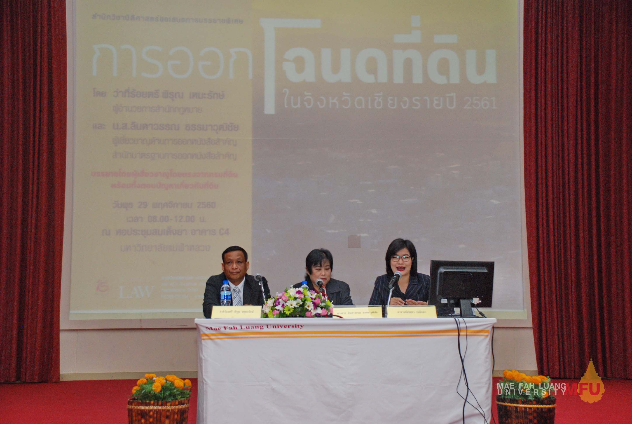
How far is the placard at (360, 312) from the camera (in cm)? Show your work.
Edge pixels: (332, 312), (382, 312)
True span across the view ≈ 30.7 cm
Span in pixels = 382 - 332 = 50 px
Focal length ≈ 1160 px
Depth = focal length × true span / span in pixels = 1160 × 30.7 / 50 = 712.2 cm
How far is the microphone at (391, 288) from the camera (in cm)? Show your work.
Edge pixels: (401, 273), (385, 317)
True span across the view ≈ 29.9 cm
Span in pixels = √((401 - 385)² + (317 - 273)²) = 47 px
Depth = focal length × true span / span in pixels = 1160 × 29.9 / 47 = 738.0 cm
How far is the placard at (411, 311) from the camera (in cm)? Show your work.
Edge pixels: (387, 311), (436, 311)
True span across the view ≈ 30.8 cm
Span in pixels = 436 - 387 = 49 px
Depth = focal length × true span / span in pixels = 1160 × 30.8 / 49 = 729.1 cm
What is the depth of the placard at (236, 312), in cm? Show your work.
Edge pixels: (211, 311), (261, 311)
True span across the view ≈ 30.8 cm
Span in pixels = 261 - 211 = 50 px
Depth = focal length × true span / span in pixels = 1160 × 30.8 / 50 = 714.6 cm
